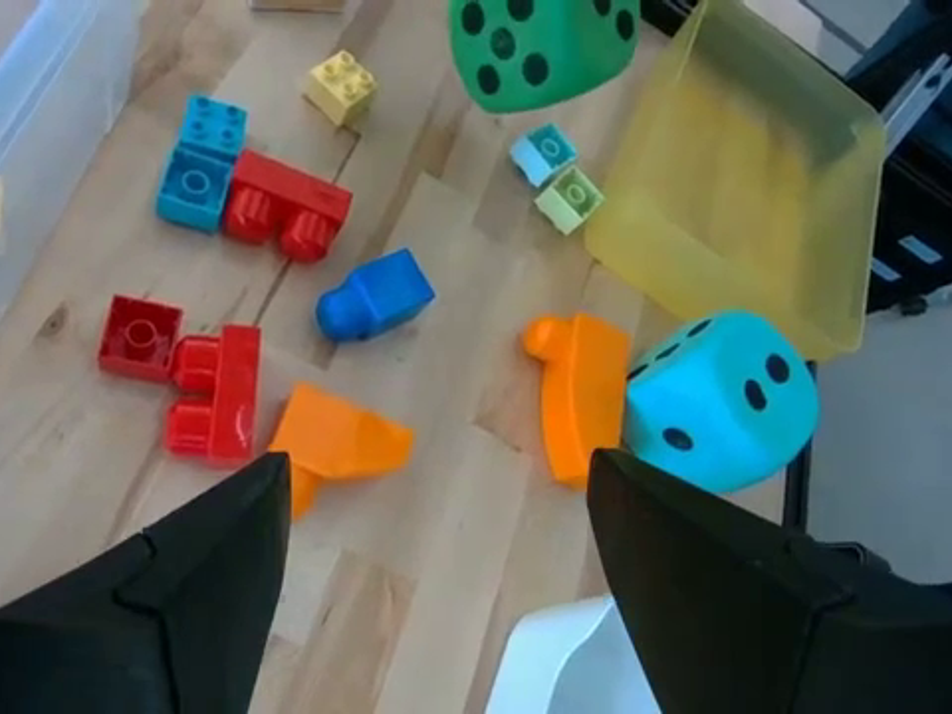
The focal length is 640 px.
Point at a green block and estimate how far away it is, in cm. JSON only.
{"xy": [536, 50], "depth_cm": 34.2}
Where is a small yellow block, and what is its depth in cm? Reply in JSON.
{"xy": [344, 86], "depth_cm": 38.5}
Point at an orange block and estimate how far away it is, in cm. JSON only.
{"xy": [582, 348], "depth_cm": 37.2}
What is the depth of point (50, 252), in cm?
31.3
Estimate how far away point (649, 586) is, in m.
0.086
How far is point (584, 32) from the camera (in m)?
0.331
